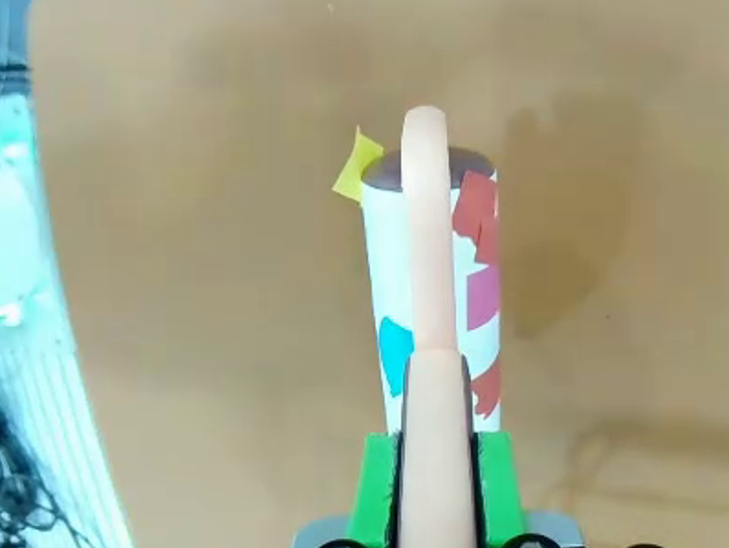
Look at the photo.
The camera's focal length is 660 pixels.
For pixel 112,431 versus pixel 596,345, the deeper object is pixel 112,431.
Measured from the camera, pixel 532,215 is 0.258 m away.
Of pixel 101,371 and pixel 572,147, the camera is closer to pixel 572,147.
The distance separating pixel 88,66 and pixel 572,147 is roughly 0.271 m.
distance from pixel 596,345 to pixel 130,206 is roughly 0.258 m
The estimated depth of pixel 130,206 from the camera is 0.361 m.
